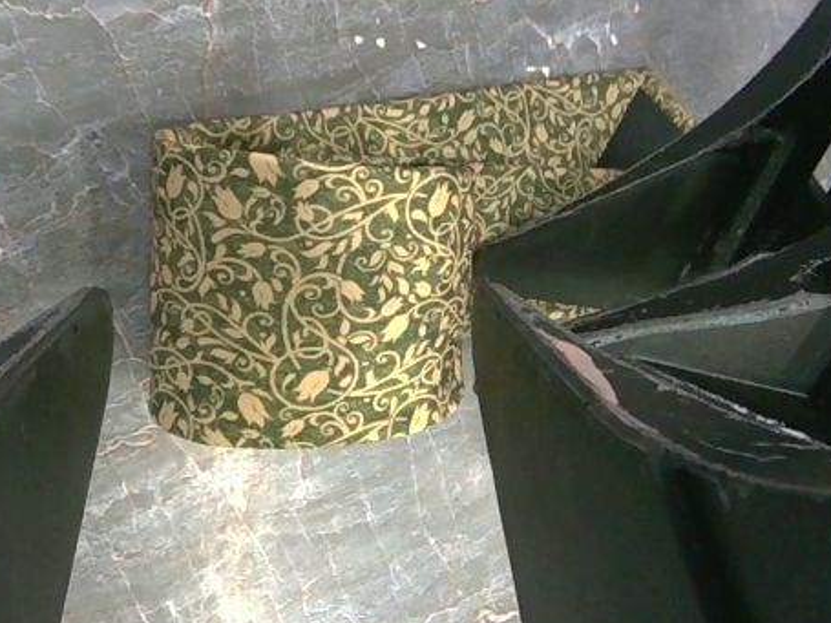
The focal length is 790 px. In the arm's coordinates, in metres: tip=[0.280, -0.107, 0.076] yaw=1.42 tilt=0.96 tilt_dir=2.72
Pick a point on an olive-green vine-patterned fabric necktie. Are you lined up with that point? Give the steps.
Olive-green vine-patterned fabric necktie: at (327, 211)
Spot straight below the gripper: (264, 297)
Offset right in the picture ≈ 0.012 m
Offset up in the picture ≈ 0.017 m
Picture right, in the arm's axes = (cos(yaw), sin(yaw)) = (cos(1.42), sin(1.42)) = (0.150, 0.989)
Picture up, in the arm's axes = (-sin(yaw), cos(yaw)) = (-0.989, 0.150)
Move = offset right * picture right + offset up * picture up = 0.012 * (0.150, 0.989) + 0.017 * (-0.989, 0.150) = (-0.015, 0.014) m
Goal = tip + move = (0.280, -0.107) + (-0.015, 0.014) = (0.265, -0.093) m
Distance to move = sqrt((-0.015)^2 + 0.014^2) = 0.021 m
Lined up (within 0.02 m)? 0.021 >= 0.02, so no
